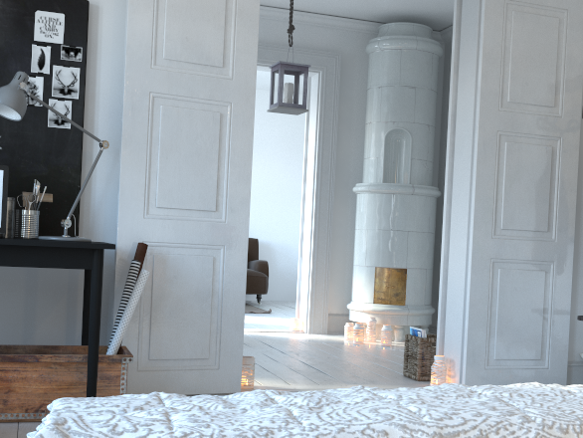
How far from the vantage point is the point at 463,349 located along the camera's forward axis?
16.2ft

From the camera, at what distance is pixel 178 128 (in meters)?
4.38

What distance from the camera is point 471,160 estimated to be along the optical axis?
496cm

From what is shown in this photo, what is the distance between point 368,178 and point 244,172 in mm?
3274

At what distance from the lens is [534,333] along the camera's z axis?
16.3 feet

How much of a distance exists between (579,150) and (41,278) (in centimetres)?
310

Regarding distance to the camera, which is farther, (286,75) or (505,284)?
(286,75)

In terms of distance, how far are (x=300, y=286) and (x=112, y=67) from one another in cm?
403

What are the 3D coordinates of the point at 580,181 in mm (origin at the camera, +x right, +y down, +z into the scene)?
(1719, -224, 5158)

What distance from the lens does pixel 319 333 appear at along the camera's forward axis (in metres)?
7.82

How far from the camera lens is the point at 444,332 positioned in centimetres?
520

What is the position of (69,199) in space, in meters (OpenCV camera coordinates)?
(-1.06, -0.09, 4.31)

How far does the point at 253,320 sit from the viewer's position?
8918mm

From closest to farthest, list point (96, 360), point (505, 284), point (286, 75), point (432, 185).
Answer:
point (96, 360), point (505, 284), point (286, 75), point (432, 185)

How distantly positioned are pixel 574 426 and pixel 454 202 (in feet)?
13.6

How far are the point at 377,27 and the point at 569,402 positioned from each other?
7.13 meters

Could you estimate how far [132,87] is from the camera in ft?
14.1

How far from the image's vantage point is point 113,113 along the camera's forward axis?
14.5 ft

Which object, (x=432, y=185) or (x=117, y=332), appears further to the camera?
(x=432, y=185)

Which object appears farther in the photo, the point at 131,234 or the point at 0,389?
the point at 131,234

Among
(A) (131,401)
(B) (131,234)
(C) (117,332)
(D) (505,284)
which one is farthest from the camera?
(D) (505,284)

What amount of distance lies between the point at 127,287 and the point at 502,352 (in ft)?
7.06

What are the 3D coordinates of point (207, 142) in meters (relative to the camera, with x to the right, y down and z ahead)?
(-0.41, -0.38, 4.44)
